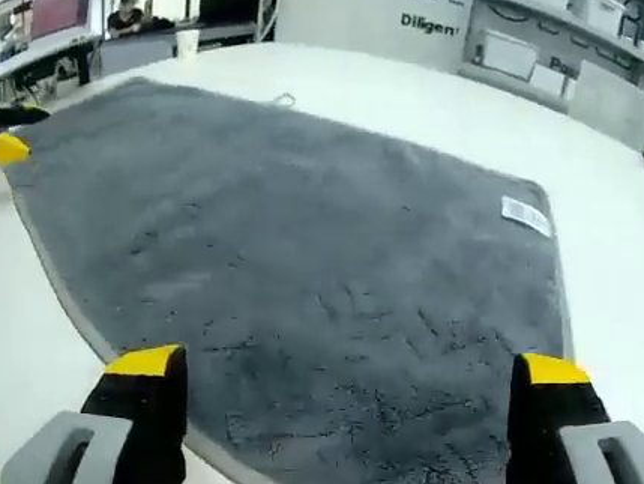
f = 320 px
The difference in camera distance, the white barcode tag at (527, 212) minus pixel (86, 353), is 12 centimeters.
Checking pixel (192, 352) against pixel (472, 136), the one with less depth is pixel (192, 352).
The distance separating the white barcode tag at (527, 212) and pixel (490, 325) is roughly 15 centimeters.
Measured in 3D, the distance from pixel (192, 352) to pixel (209, 47) is 272 centimeters.
Between pixel (499, 269) and pixel (490, 325), the object deeper in the scene is pixel (499, 269).
